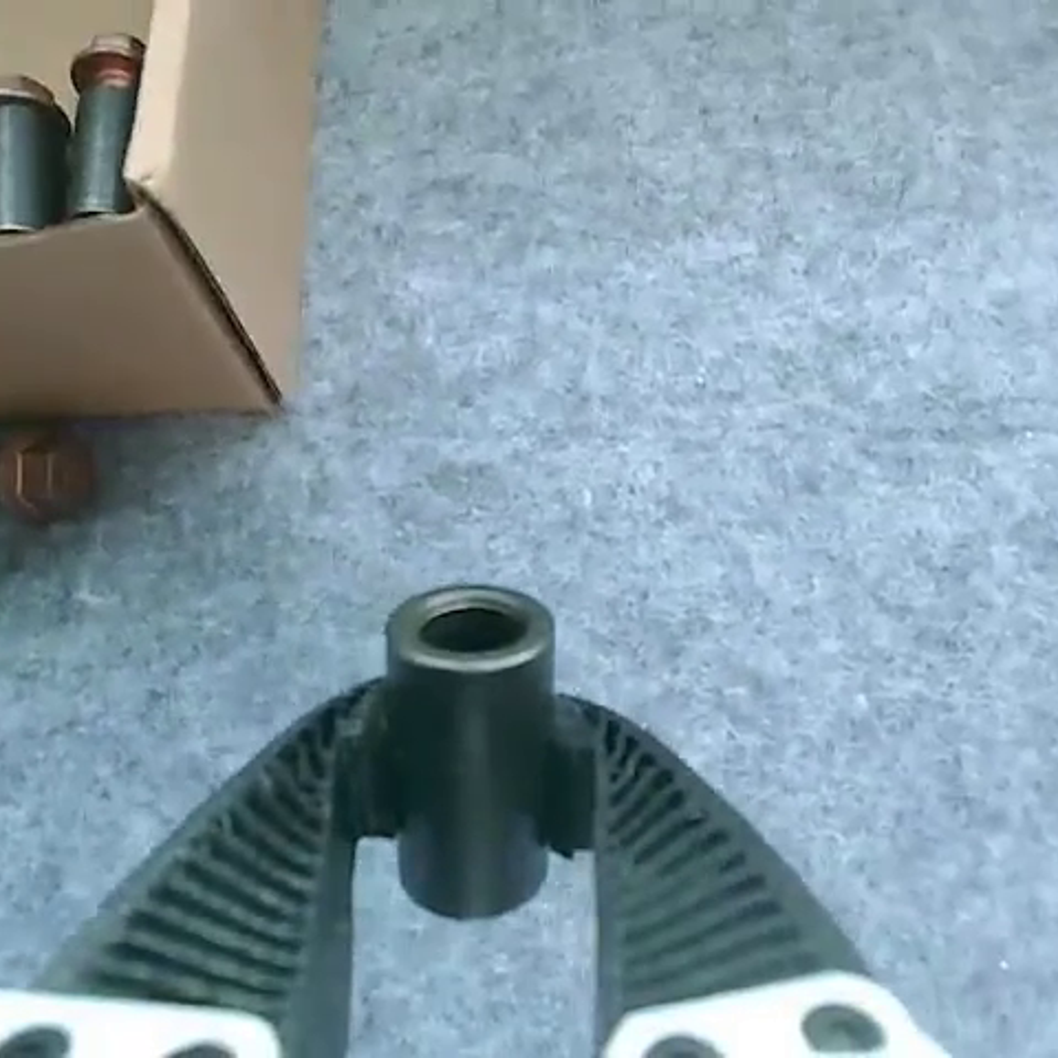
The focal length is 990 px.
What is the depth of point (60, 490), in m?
0.191
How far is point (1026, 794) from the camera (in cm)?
16.7
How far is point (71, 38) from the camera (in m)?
0.241
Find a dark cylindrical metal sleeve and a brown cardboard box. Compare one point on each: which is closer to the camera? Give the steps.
Dark cylindrical metal sleeve: pixel (468, 693), depth ≈ 10.5 cm
Brown cardboard box: pixel (148, 309), depth ≈ 16.7 cm
Depths: 10.5 < 16.7
Closer to the camera: dark cylindrical metal sleeve
